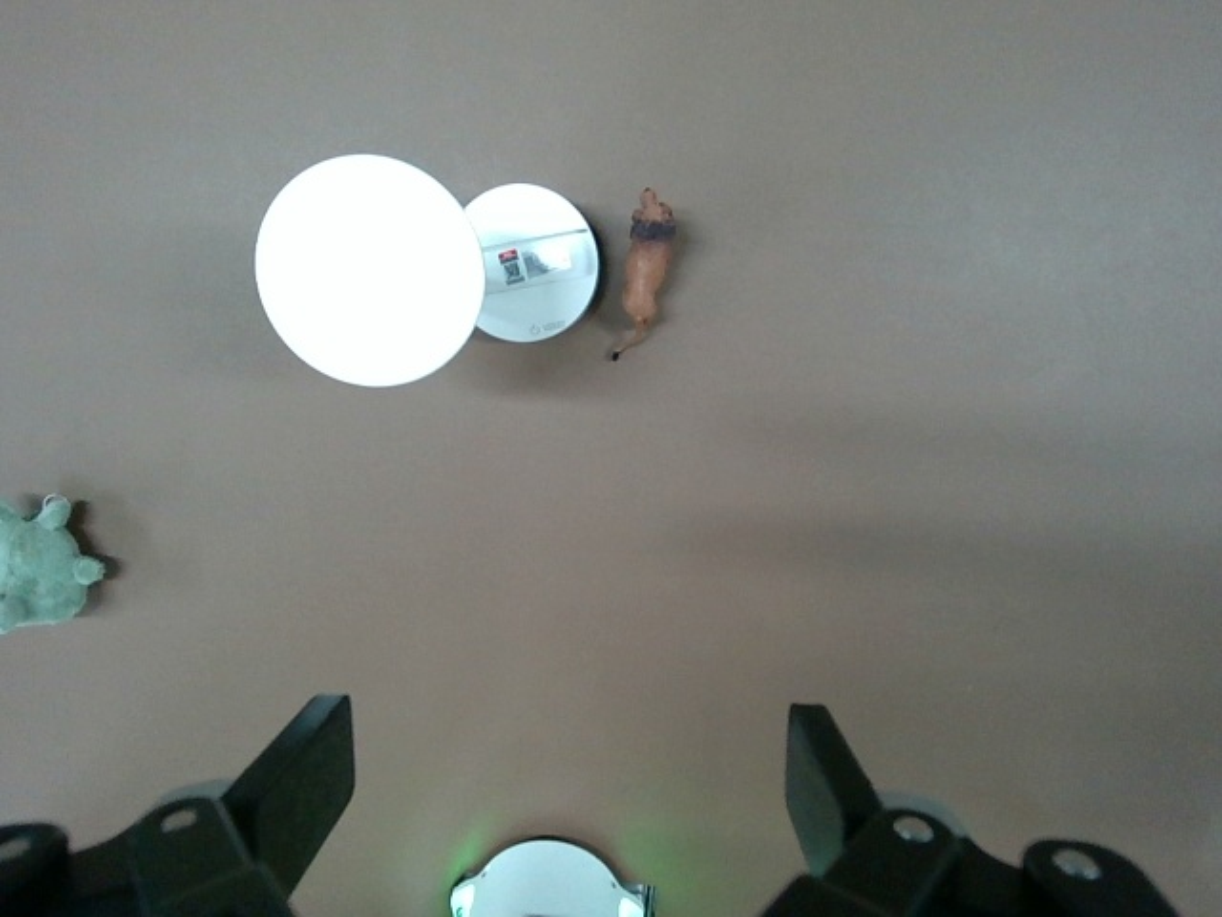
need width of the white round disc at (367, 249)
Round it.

0.11 metres

